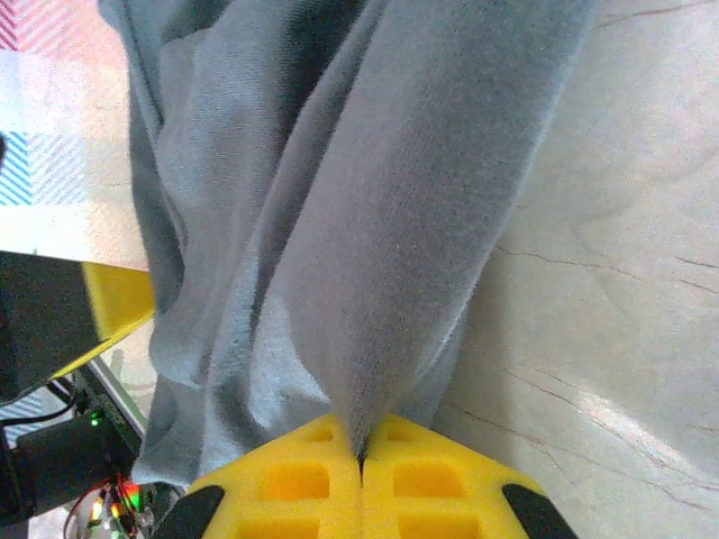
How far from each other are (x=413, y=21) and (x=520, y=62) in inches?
0.86

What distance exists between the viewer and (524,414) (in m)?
0.116

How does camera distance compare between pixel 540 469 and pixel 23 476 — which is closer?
pixel 540 469

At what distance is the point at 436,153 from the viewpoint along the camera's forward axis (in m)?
0.083

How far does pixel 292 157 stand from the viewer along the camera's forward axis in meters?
0.119

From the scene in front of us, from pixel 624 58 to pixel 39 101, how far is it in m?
0.485

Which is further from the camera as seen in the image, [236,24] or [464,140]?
[236,24]

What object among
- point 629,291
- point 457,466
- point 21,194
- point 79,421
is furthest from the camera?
point 21,194

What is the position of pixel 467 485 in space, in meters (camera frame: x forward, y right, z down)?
(0.064, 0.017, 0.031)

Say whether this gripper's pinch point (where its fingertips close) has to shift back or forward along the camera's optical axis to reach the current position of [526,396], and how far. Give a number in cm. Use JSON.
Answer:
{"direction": "forward", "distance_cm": 2.2}

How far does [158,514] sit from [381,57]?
14.10 inches

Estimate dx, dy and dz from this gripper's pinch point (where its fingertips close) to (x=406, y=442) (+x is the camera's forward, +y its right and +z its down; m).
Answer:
(-0.017, 0.007, -0.005)

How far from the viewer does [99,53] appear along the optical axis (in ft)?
0.943

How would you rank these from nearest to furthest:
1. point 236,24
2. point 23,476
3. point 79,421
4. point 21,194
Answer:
point 236,24, point 23,476, point 79,421, point 21,194

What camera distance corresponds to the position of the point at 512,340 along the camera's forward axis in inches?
4.52

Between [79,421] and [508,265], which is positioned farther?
[79,421]

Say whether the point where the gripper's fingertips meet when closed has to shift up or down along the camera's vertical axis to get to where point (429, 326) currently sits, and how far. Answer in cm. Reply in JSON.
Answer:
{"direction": "up", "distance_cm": 2.4}

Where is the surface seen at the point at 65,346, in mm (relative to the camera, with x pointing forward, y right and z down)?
(179, -118, 31)

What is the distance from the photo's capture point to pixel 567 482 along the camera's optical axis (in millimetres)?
110

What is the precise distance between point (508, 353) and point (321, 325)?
0.052m

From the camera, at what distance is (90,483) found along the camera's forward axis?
34.5cm

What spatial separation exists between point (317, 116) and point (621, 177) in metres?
0.073

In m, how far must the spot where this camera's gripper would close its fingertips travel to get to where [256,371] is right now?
0.042

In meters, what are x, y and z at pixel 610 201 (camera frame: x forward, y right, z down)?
(0.095, 0.055, -0.015)

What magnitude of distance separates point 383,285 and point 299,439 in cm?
3.2

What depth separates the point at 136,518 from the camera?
13.77 inches

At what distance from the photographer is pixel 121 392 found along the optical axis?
35.5cm
